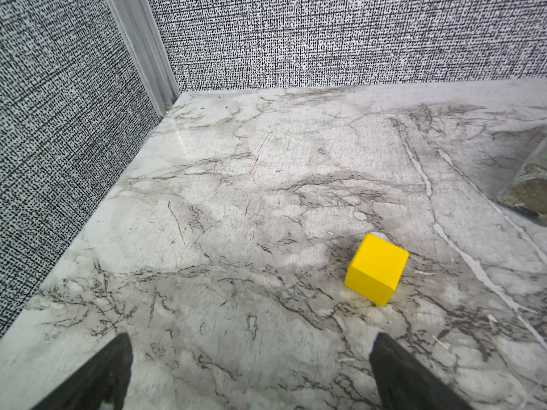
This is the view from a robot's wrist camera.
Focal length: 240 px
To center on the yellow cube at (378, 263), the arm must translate right.
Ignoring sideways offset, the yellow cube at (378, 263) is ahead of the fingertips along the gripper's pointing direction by 0.066 m.
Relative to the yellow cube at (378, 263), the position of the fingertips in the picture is lower.
